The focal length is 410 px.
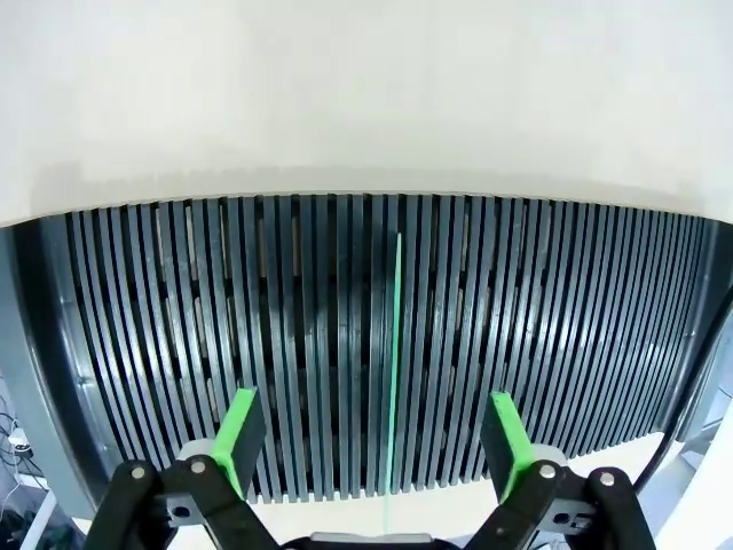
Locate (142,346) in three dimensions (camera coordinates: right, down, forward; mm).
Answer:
(-112, 30, 183)

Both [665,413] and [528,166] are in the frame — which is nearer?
[528,166]

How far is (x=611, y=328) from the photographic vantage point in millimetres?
224

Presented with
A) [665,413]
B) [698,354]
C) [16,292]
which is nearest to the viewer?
[16,292]

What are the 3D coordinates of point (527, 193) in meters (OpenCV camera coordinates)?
(0.090, -0.052, 0.212)

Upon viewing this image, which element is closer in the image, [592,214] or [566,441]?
[592,214]

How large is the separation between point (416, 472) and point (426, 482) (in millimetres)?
13

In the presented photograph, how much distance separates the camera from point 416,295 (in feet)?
0.65

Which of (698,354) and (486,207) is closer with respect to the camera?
(486,207)

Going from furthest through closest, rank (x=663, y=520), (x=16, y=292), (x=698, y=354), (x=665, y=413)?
(x=663, y=520), (x=665, y=413), (x=698, y=354), (x=16, y=292)

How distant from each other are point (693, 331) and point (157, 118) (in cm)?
37.6

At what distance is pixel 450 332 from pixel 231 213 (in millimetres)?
122

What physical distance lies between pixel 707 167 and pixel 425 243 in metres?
0.25

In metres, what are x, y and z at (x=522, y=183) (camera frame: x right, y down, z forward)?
(0.086, -0.056, 0.210)

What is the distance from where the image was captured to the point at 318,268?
186 mm

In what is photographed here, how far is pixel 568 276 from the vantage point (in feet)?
0.69

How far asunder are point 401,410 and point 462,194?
12.0 cm

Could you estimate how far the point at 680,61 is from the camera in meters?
0.20

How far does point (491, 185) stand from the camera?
20.8cm

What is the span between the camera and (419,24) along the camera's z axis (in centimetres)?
17.6

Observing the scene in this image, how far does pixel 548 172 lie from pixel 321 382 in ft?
0.56

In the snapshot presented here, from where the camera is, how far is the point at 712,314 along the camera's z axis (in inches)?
8.84

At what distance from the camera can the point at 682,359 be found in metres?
0.25
